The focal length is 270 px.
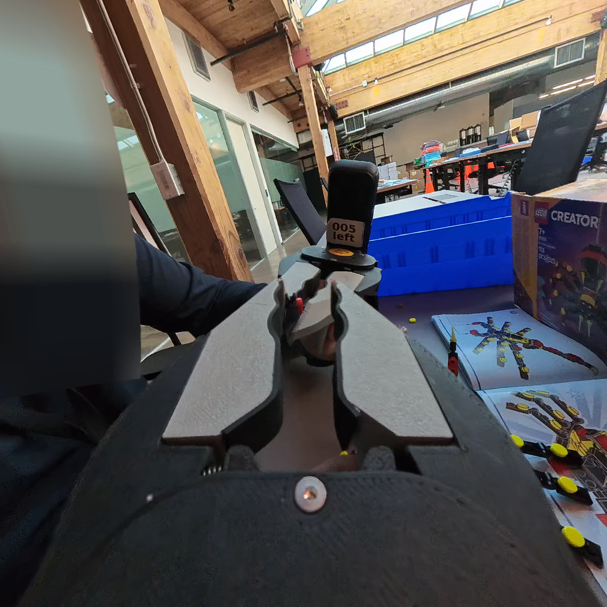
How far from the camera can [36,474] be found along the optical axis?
0.805 ft

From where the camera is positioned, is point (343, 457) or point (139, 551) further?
point (343, 457)

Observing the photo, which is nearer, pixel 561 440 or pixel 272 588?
pixel 272 588

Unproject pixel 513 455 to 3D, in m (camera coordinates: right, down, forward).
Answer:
(0.047, 0.034, 0.058)

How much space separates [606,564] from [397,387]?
0.166 metres

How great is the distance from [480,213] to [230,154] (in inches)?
197.07

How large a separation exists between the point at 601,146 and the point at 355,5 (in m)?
4.110

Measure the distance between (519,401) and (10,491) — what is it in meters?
0.422

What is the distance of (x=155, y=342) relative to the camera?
2532 mm

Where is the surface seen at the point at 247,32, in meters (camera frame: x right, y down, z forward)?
(-0.876, -4.255, 4.373)

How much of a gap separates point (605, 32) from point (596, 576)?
854.7 centimetres

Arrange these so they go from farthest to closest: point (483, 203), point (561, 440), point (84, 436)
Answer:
point (483, 203) > point (84, 436) > point (561, 440)

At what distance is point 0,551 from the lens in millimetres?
215

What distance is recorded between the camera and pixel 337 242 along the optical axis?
0.291 m

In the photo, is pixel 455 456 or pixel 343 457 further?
pixel 343 457

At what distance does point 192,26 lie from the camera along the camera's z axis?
12.356 feet

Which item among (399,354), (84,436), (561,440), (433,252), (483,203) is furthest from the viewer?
(483,203)

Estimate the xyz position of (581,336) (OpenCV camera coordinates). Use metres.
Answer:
(0.250, 0.030, 0.237)

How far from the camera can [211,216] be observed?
3.533 ft

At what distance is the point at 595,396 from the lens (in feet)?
0.627

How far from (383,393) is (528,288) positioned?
327mm

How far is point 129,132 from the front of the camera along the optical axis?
254.3 centimetres

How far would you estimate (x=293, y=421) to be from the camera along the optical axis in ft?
0.859
